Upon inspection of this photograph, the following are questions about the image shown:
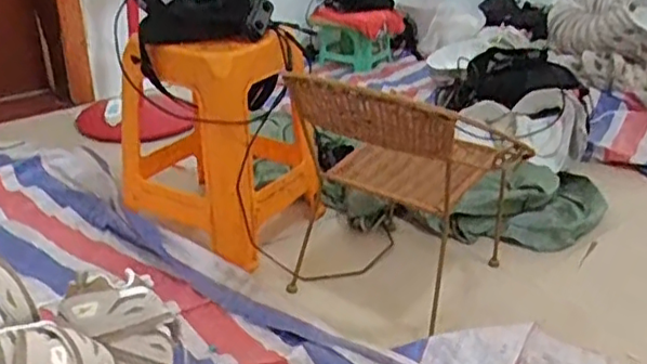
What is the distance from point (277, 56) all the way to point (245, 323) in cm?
53.0

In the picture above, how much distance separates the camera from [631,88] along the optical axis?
2279mm

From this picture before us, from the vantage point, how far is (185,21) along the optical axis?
4.386 feet

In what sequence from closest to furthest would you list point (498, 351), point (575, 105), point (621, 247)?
point (498, 351)
point (621, 247)
point (575, 105)

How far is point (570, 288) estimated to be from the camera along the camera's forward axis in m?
1.570

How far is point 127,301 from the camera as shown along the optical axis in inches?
35.65

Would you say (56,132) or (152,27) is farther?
(56,132)

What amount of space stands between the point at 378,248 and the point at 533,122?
24.55 inches

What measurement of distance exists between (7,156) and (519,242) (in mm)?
1442

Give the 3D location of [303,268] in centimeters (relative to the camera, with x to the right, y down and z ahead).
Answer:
(-4.2, 18.2, 142.7)

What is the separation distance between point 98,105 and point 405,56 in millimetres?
1156

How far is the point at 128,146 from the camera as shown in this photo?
4.911ft

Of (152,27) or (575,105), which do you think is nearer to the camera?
(152,27)

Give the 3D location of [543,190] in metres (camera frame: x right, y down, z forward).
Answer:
(0.547, 0.020, 1.673)

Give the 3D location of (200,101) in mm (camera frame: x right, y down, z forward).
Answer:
(-243, -159, 1330)

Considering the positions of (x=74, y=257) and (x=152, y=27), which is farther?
(x=74, y=257)

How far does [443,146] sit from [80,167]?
1.124m

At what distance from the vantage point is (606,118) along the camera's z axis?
2229mm

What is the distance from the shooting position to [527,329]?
1216 mm

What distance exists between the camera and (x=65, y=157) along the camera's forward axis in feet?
6.056

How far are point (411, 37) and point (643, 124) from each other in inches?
35.88

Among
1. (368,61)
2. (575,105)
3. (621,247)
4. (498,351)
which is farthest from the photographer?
(368,61)

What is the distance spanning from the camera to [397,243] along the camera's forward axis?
5.192 feet
